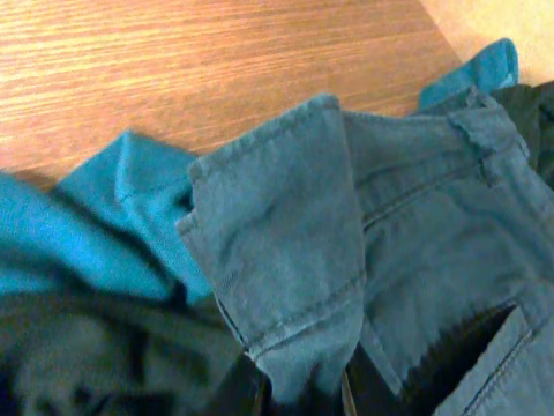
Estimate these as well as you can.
the spot at (21, 58) camera distance (centimeters) ... 19
depth of the spot at (73, 317) (centimeters) ... 14
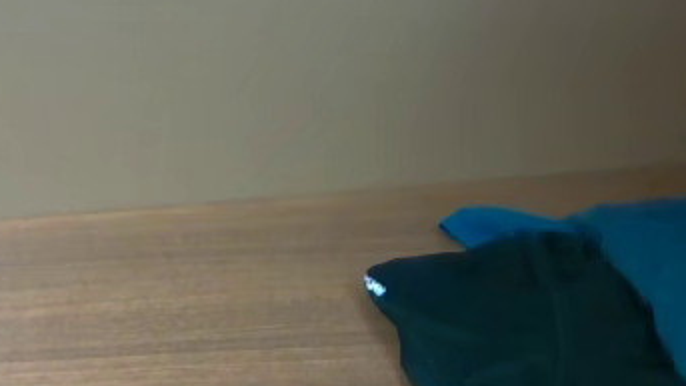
the spot at (467, 3) camera distance (centimeters) ... 60
depth of the spot at (69, 207) (centimeters) ... 60
